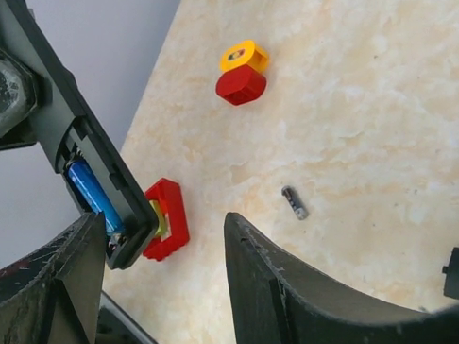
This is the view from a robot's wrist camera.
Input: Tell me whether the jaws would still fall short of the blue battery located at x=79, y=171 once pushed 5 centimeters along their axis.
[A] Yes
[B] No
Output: B
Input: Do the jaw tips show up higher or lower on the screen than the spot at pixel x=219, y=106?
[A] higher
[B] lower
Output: B
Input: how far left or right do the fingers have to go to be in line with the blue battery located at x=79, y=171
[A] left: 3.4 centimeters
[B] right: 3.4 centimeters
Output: A
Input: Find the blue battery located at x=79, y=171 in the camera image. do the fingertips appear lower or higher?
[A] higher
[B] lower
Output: B
